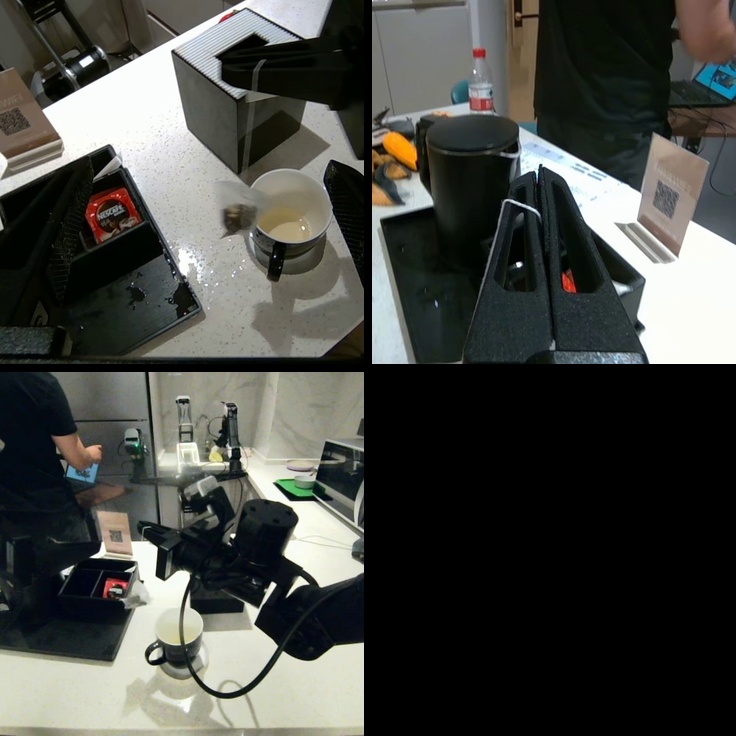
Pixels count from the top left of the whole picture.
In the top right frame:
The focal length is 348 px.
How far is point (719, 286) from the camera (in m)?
0.447
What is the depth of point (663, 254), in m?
0.501
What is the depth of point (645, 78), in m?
0.777
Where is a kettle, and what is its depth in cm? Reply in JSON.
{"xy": [471, 178], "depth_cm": 41.7}
